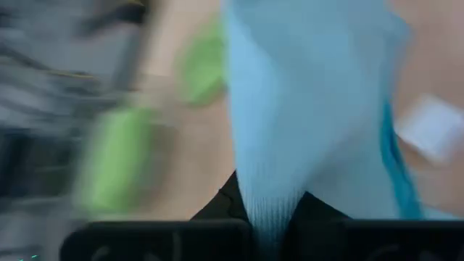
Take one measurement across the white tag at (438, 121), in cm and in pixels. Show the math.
Real size ≈ 4.8 cm
Edge pixels: (417, 148), (451, 105)
Apparent size = sqrt((451 - 417)^2 + (148 - 105)^2) = 55 px
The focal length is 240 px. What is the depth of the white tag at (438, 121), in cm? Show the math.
Distance from the camera = focal length * real size / apparent size = 240 * 4.8 / 55 = 20.9 cm
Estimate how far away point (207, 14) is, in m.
0.443
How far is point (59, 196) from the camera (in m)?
2.174
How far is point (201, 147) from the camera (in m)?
0.337
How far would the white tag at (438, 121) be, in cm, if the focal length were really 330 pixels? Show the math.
Distance from the camera = focal length * real size / apparent size = 330 * 4.8 / 55 = 28.8 cm
